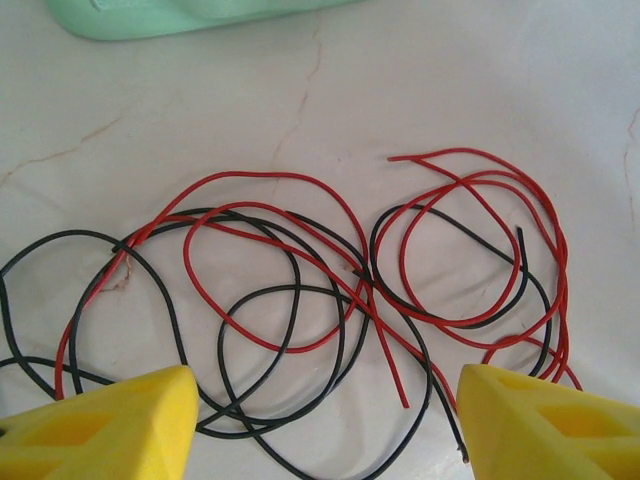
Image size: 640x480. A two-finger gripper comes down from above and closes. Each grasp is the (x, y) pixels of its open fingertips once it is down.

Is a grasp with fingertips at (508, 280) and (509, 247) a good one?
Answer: No

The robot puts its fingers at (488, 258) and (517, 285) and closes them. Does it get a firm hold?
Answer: Yes

